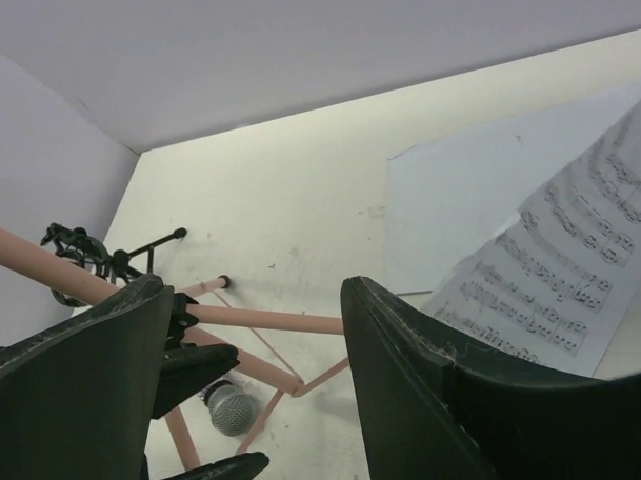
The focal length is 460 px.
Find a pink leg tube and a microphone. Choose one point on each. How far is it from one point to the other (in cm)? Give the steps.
Pink leg tube: pixel (178, 422), depth ≈ 35.3 cm
Microphone: pixel (231, 403), depth ≈ 50.9 cm
Offset in the image plane ≈ 5.4 cm
Depth offset = 50.9 − 35.3 = 15.6 cm
Total distance = √(offset in the image plane² + depth offset²) = √(5.4² + 15.6²) = 16.5 cm
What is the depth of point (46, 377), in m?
0.07
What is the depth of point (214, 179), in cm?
81.4
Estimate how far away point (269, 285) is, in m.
0.62
